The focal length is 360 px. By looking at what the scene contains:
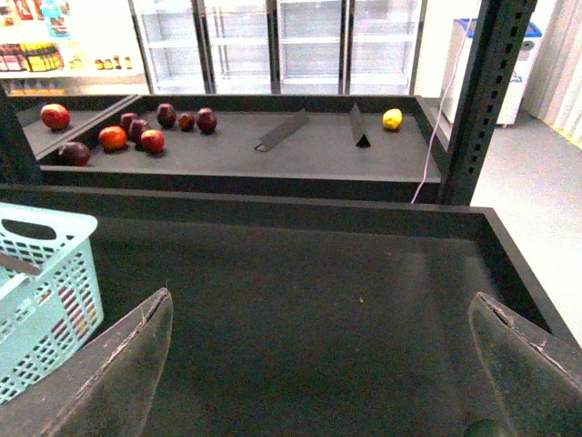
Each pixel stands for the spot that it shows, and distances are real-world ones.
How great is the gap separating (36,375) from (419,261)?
25.98 inches

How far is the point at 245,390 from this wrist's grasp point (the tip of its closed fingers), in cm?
46.1

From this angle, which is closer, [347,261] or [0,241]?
[0,241]

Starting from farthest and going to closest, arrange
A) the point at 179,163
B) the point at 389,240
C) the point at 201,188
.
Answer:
the point at 179,163
the point at 201,188
the point at 389,240

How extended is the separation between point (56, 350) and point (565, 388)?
23.53 inches

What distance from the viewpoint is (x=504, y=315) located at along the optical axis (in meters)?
0.09

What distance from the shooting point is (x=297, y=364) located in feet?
1.76

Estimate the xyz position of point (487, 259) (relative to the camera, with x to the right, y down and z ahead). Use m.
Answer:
(0.383, 0.071, 0.701)

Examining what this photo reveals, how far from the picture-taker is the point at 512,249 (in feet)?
2.10

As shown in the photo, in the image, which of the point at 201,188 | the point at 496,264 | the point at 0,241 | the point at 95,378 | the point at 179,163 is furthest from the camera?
the point at 179,163

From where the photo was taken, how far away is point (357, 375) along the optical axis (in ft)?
1.70

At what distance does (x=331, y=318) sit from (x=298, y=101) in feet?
3.62

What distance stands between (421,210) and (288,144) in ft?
1.98

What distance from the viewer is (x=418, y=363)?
0.53 m

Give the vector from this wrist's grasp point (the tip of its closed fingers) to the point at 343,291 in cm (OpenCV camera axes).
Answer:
(8.7, 10.3, 56.0)

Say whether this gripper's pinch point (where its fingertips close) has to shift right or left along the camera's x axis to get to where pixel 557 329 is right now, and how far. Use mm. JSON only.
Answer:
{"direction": "right", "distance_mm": 357}

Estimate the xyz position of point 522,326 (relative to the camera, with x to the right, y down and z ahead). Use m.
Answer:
(0.053, 0.024, 0.082)

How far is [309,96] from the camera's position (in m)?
1.48

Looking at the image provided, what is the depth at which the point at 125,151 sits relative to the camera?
1.23m

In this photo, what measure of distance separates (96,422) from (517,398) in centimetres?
9.0

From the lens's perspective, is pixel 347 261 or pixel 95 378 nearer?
pixel 95 378

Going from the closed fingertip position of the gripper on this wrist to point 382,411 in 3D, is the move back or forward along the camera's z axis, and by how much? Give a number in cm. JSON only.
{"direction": "forward", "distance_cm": 37.2}

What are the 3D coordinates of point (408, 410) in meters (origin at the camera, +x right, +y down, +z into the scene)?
(0.155, 0.247, 0.473)

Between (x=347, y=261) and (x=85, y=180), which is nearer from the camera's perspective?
(x=347, y=261)

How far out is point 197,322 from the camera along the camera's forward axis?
0.60m

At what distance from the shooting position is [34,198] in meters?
0.88

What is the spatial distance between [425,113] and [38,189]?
3.923ft
